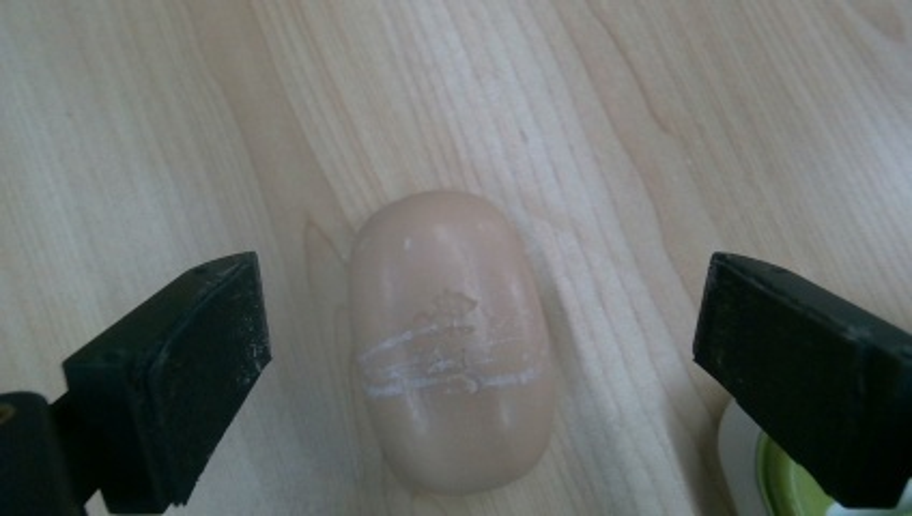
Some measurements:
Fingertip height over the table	2 in
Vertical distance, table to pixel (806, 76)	0 in
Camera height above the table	6 in
